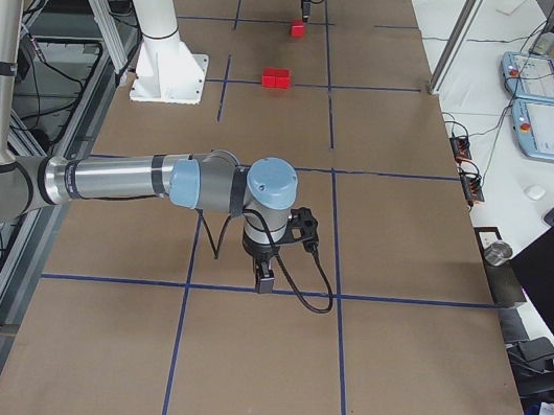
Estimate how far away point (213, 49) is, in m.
1.59
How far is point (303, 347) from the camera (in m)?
0.94
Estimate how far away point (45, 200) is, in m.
0.72
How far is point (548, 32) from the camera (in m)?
1.68
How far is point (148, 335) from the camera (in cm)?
95.3
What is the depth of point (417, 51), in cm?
159.1
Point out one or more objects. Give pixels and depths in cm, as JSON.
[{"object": "metal cup", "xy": [497, 253], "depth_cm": 108.6}]
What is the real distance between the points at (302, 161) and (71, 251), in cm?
73.7
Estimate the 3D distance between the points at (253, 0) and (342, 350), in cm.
152.8
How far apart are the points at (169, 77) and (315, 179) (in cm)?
65.4
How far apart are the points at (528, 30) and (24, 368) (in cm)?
235.5
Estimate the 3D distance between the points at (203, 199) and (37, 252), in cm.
180.4
